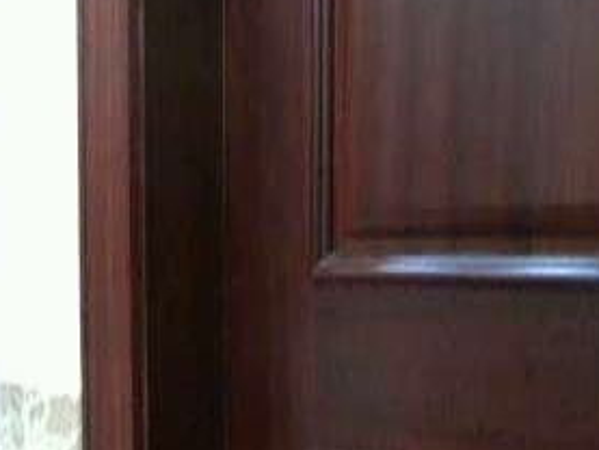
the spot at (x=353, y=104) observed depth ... 642 mm.
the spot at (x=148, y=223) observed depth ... 675 mm.
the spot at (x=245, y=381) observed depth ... 718 mm.
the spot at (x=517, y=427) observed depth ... 528 mm.
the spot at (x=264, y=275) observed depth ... 704 mm.
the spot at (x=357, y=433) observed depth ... 628 mm.
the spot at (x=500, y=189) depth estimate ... 545 mm.
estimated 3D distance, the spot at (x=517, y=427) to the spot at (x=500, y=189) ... 142 mm.
